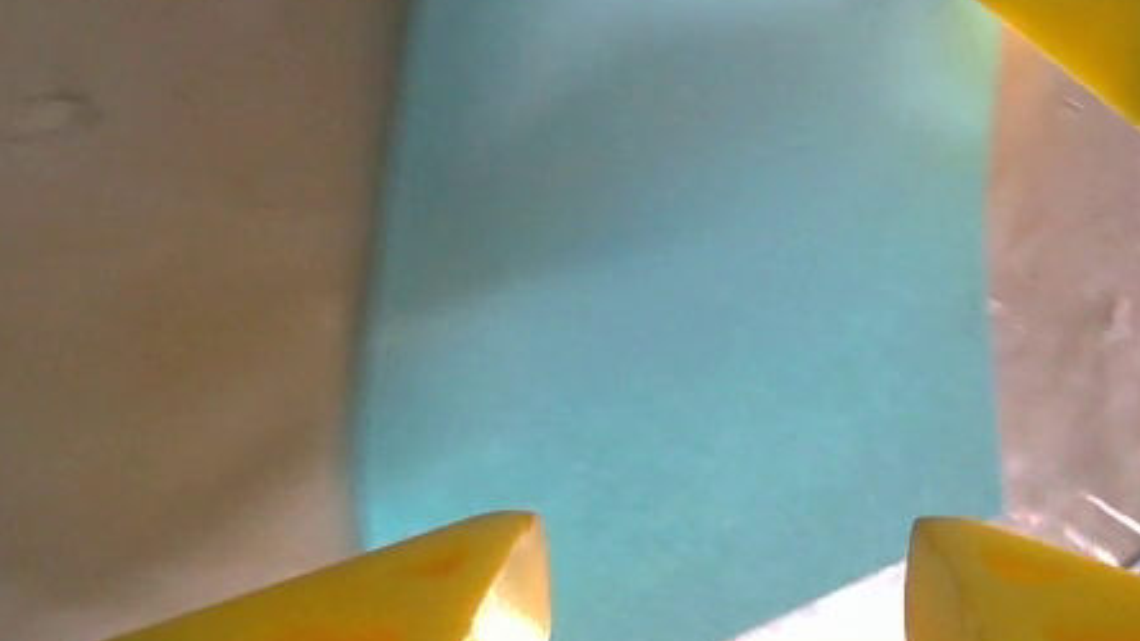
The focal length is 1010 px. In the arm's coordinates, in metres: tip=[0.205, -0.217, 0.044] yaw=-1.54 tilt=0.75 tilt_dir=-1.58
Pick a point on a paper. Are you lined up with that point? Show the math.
Paper: at (685, 211)
Spot straight below the gripper: (522, 391)
Error right in the image ≈ 0.024 m
Error up in the image ≈ 0.015 m
Image right, in the arm's axes = (cos(yaw), sin(yaw)) = (cos(-1.54), sin(-1.54)) = (0.031, -1.000)
Image up, in the arm's axes = (-sin(yaw), cos(yaw)) = (1.000, 0.031)
Move = error right · image right + error up · image up = 0.024 · (0.031, -1.000) + 0.015 · (1.000, 0.031) = (0.016, -0.024) m
Goal = tip + move = (0.205, -0.217) + (0.016, -0.024) = (0.221, -0.241) m
Length of the move = √(0.016² + (-0.024)²) = 0.029 m
Lined up (within 0.02 m)? 0.029 ≥ 0.02, so no
